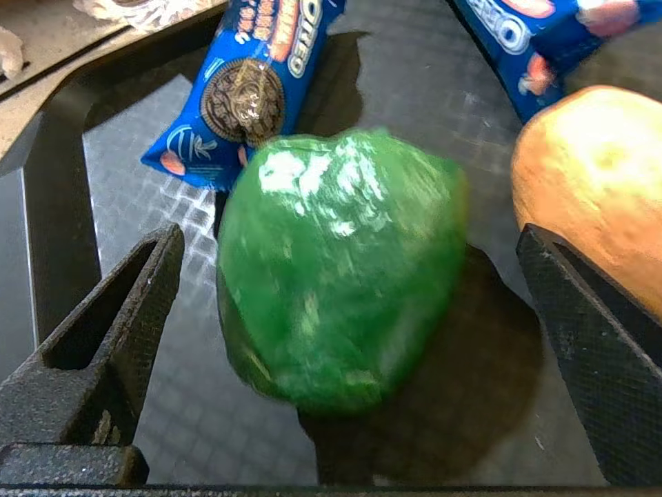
distance pixel [209, 154] and the black tray at [45, 207]
Answer:
9.8 centimetres
how far away is pixel [188, 49] from the camera in this shot
Answer:
25.4 centimetres
What's the camera depth reading for pixel [209, 154]?
Answer:
18.1 centimetres
For my depth test, please say which of pixel [74, 66] and the black tray at [45, 207] is the farther object.
Answer:
Pixel [74, 66]
Tell me if pixel [614, 241] is beyond 5.4 centimetres from the camera. True or false?
Answer:
True
